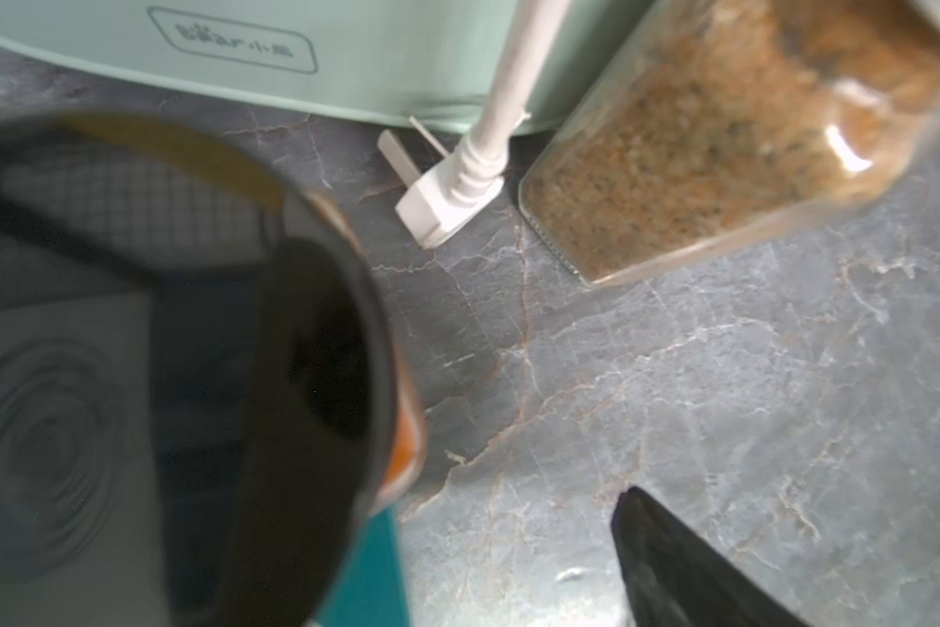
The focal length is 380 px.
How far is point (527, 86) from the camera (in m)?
0.07
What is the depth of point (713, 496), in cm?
13.9
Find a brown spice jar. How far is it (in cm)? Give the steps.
Location: (779, 87)
Opposite edges: (641, 25), (832, 216)
Apparent size = √((832 − 641)² + (216 − 25)²) = 270 px
Physical size ≈ 4.6 cm
Distance = focal length × physical size ÷ apparent size = 380 × 4.6 ÷ 270 = 6.5 cm
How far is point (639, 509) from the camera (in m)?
0.08
